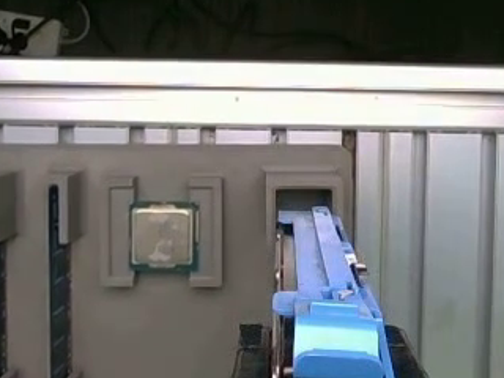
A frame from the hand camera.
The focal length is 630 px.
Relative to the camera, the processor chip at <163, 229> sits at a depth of 0.330 m.
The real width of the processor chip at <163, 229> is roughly 0.034 m.
